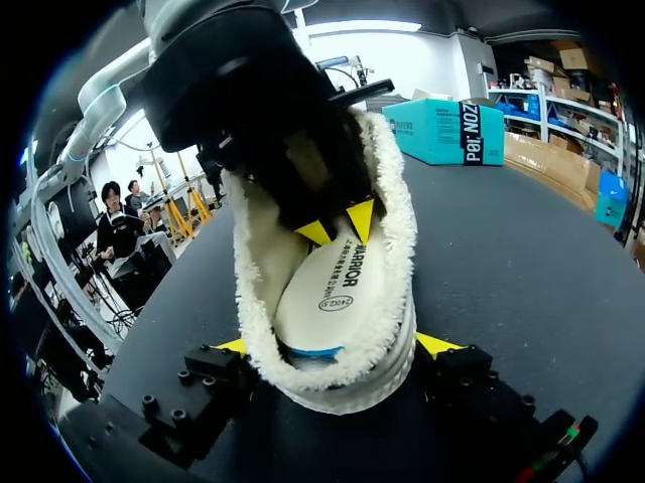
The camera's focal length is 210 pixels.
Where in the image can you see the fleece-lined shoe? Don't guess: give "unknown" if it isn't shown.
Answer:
(393, 236)
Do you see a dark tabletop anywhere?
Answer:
yes
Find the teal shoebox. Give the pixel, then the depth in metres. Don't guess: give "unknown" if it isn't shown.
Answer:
(443, 132), 0.337 m
